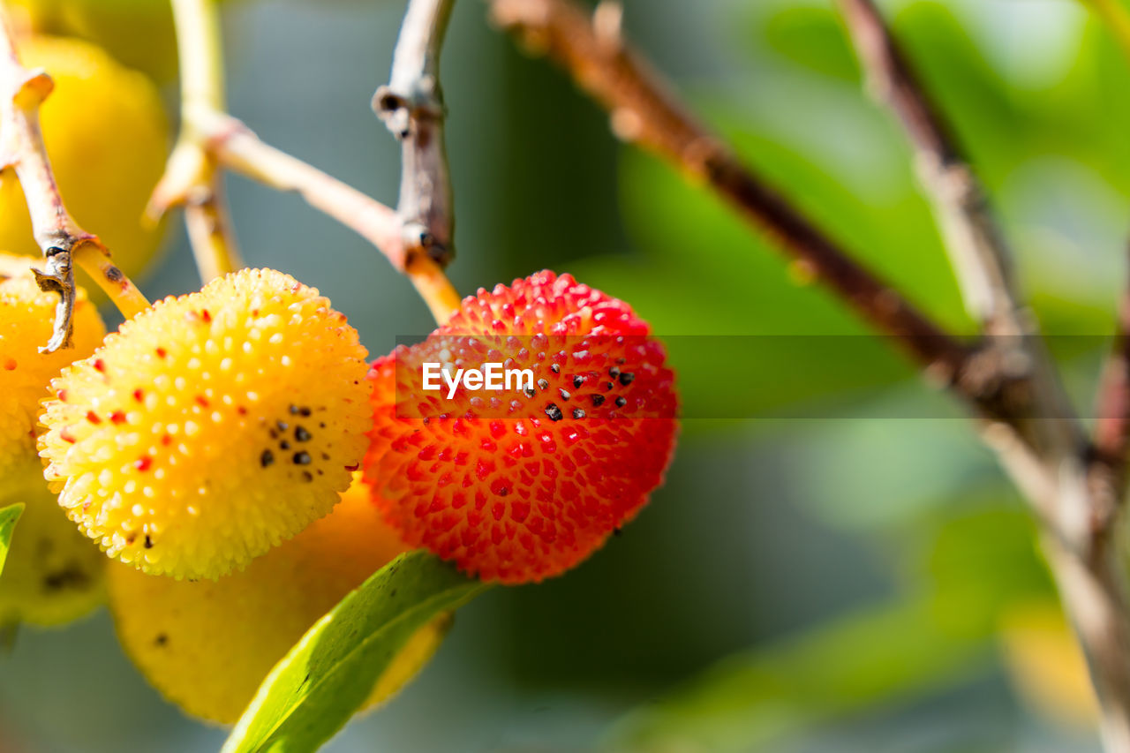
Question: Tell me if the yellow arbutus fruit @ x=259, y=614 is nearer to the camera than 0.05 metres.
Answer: no

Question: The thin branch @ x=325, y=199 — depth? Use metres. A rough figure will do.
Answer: Somewhere near 0.11 metres.

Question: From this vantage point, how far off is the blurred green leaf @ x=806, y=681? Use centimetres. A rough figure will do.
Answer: Its depth is about 21 centimetres.

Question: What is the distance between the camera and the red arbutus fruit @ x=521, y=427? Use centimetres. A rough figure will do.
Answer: Estimated at 10 centimetres.

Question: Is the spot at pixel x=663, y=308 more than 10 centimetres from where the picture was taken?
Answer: yes

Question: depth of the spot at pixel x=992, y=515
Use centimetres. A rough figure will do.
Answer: I'd say 19 centimetres.

